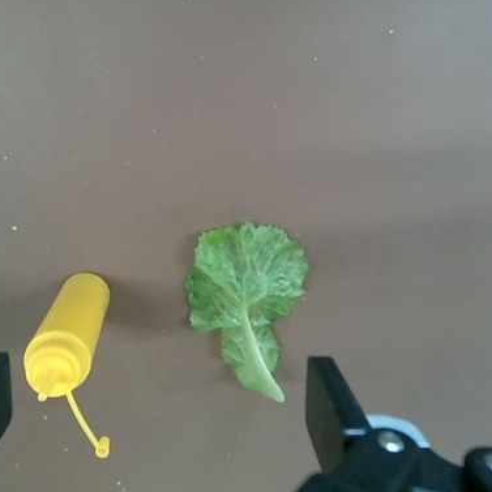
1. Do you disagree or agree: the gripper isn't to the right of the lettuce in the wrist camera image. Answer in JSON.
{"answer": "agree"}
2. If the photo were rotated 90 degrees clockwise, would the lettuce appear above or below the bottle at (60, 347)? Answer in JSON.
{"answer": "below"}
3. When handing tools across in bottom-to-top image order, which of the lettuce or the bottle at (60, 347) passes over last? Answer in JSON.
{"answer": "the lettuce"}
4. If you were aiming the camera, would you swing it right or left to put the bottle at (60, 347) dead centre? Answer in JSON.
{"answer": "left"}
5. If a loop walks image rows from top to bottom, which of the lettuce or the bottle at (60, 347) does it hit first? Answer in JSON.
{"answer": "the lettuce"}
